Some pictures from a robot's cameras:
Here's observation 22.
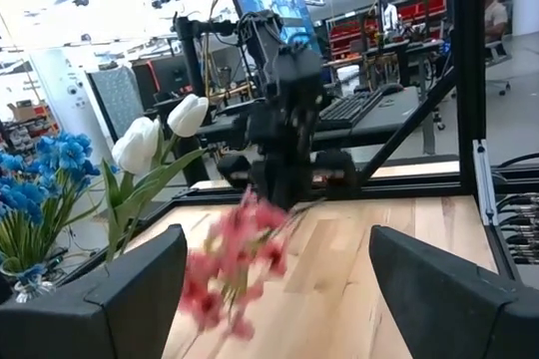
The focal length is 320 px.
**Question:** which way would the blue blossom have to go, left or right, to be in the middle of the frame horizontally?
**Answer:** Right

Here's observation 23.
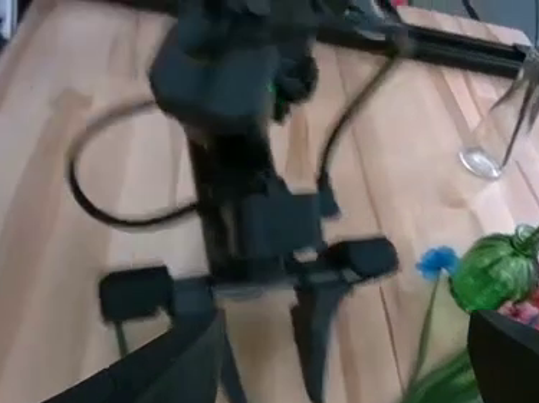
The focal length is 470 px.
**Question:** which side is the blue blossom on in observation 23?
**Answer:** Right

